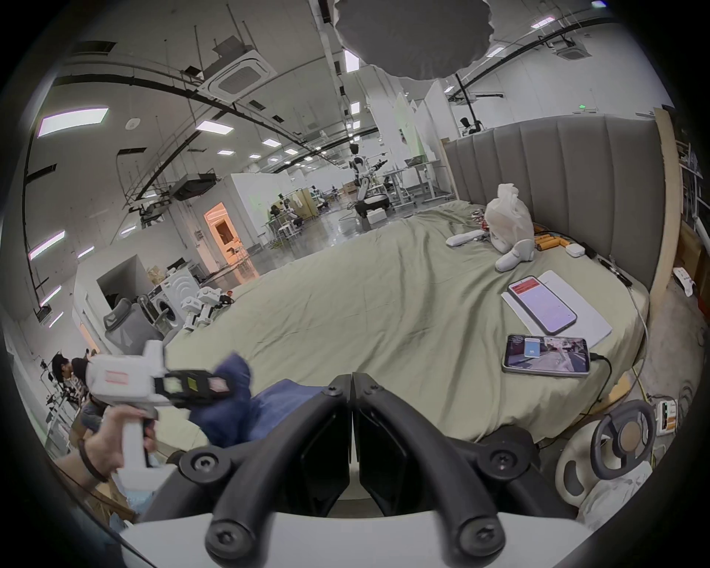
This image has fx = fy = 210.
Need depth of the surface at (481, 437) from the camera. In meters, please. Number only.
0.19
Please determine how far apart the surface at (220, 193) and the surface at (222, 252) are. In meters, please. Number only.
2.16
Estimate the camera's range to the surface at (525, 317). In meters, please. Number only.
0.30
